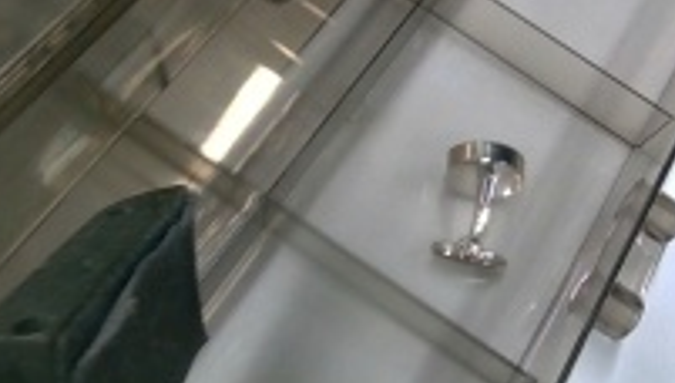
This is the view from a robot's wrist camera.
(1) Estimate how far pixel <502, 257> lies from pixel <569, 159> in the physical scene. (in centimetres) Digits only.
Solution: 3.3
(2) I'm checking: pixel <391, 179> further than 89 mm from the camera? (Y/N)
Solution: Y
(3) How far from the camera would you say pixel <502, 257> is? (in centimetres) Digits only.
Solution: 16.4
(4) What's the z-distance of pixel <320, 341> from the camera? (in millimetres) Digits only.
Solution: 155
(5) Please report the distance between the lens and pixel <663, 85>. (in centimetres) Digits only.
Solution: 18.9
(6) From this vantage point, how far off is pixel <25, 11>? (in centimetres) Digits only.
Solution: 9.1
